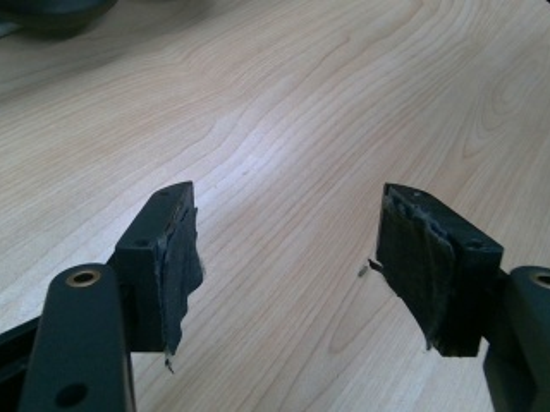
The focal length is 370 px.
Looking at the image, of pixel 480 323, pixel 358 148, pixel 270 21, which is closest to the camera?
pixel 480 323

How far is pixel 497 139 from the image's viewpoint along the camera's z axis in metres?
0.31

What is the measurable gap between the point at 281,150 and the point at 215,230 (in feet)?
0.23

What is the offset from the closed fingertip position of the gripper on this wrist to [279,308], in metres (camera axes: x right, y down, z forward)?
(-0.001, 0.048, 0.069)

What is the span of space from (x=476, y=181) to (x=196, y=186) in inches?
7.98

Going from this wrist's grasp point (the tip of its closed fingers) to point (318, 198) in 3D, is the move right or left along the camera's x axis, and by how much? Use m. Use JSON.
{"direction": "right", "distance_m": 0.023}

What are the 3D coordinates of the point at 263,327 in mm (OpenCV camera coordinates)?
(-5, 57, 175)

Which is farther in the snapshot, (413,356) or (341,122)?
(341,122)

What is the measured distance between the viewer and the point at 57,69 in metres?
0.20

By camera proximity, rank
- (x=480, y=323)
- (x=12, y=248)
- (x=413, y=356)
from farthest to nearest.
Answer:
(x=413, y=356), (x=12, y=248), (x=480, y=323)

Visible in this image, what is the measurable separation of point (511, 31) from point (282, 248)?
384 millimetres

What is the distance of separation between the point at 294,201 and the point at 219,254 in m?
0.06

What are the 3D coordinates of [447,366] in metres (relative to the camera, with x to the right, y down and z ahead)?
(0.090, 0.084, 0.200)

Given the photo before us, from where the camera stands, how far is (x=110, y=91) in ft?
0.67

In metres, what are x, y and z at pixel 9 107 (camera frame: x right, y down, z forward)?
(-0.134, -0.050, 0.179)

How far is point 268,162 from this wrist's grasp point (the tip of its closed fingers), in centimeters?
11.1

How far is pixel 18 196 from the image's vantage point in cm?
16.2

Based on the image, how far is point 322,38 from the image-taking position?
0.29 metres

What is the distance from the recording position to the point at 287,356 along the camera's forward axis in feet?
0.57

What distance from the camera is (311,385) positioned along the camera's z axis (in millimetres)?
170

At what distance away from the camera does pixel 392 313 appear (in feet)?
0.66

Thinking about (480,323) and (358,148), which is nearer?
(480,323)

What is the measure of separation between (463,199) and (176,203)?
22.9 cm

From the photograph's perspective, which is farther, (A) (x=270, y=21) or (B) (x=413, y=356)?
(A) (x=270, y=21)

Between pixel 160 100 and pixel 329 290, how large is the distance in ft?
0.47

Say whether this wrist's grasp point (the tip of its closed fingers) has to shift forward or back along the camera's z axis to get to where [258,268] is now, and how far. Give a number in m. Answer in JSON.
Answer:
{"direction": "forward", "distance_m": 0.075}

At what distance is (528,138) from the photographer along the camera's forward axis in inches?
12.77
